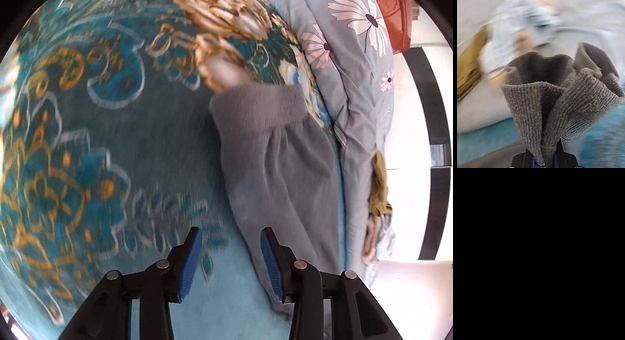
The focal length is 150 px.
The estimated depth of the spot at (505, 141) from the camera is 34 cm.
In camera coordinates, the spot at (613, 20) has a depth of 32 cm.
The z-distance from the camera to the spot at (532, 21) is 34 cm.
